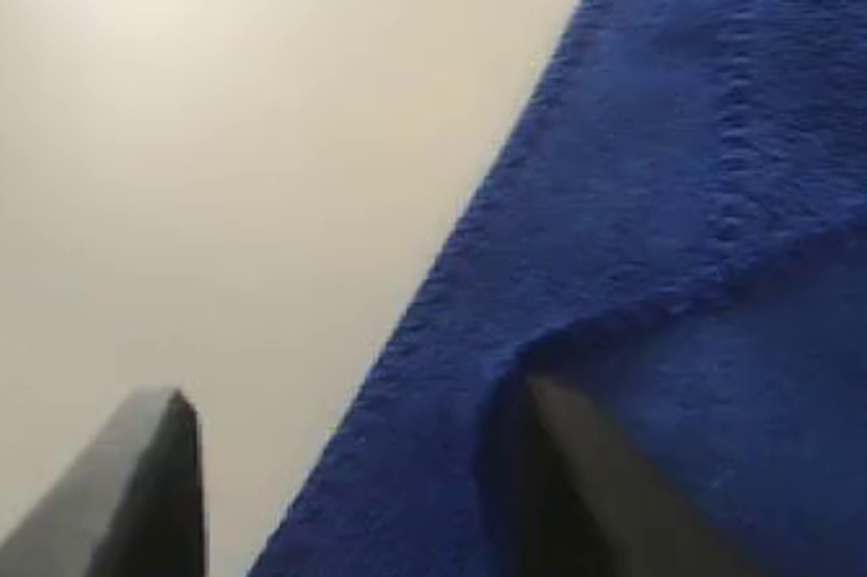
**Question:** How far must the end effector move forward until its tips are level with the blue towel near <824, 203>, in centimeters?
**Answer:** 8.5 cm.

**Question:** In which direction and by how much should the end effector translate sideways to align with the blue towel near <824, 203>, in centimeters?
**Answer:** Right 7.5 cm.

